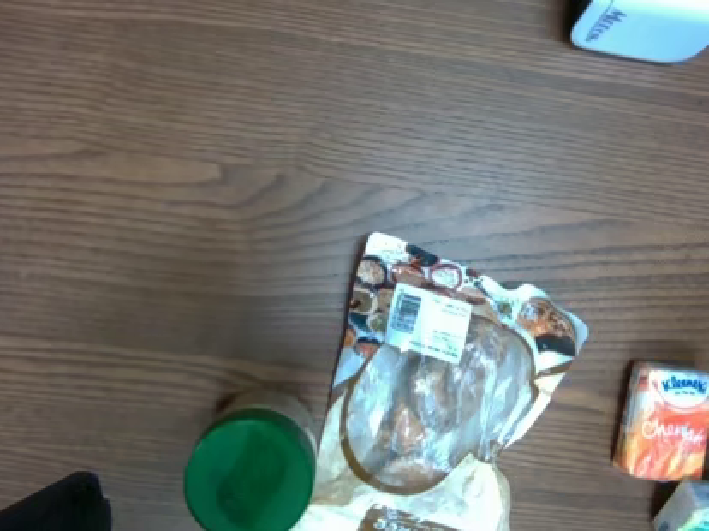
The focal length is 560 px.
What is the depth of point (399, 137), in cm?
36.7
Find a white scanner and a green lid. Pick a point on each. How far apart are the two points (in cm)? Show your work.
White scanner: pixel (656, 31), depth ≈ 34.5 cm
Green lid: pixel (249, 480), depth ≈ 28.1 cm
Gap in the image plane ≈ 35.3 cm
Depth gap = 34.5 − 28.1 = 6.4 cm
Distance = √(gap in the image plane² + depth gap²) = √(35.3² + 6.4²) = 35.9 cm
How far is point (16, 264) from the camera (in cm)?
34.5
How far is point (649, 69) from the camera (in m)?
0.383
